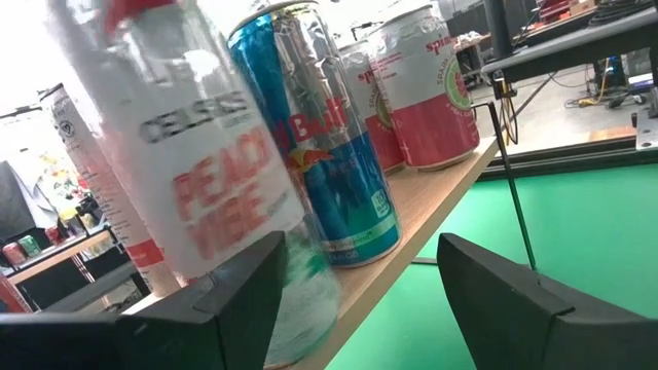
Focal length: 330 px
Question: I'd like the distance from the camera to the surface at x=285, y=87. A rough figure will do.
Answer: Around 0.15 m.

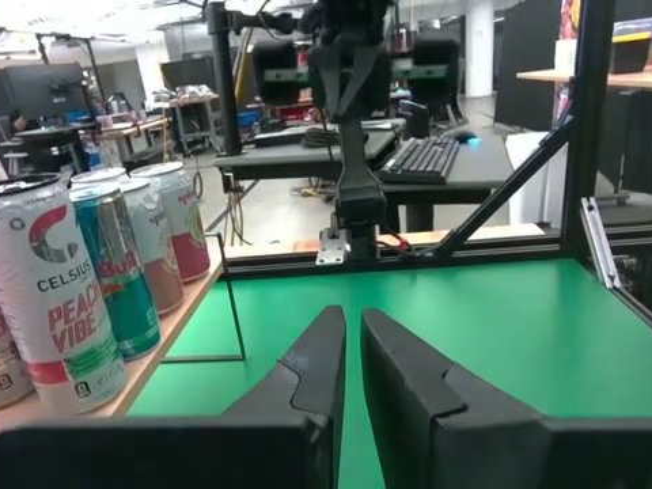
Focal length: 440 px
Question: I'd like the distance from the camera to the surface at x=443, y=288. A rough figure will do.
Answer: Around 0.71 m.

